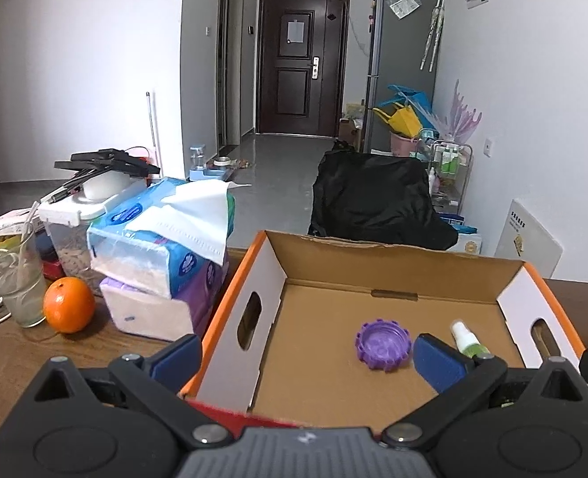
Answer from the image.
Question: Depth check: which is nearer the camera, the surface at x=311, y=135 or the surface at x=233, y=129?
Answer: surface at x=233, y=129

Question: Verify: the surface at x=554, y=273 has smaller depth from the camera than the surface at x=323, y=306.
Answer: no

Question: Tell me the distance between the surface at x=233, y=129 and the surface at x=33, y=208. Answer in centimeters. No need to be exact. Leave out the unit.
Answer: 362

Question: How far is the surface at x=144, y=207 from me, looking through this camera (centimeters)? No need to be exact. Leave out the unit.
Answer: 29

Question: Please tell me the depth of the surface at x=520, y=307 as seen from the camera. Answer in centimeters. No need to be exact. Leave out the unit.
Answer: 32

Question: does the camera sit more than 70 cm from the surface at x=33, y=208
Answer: no

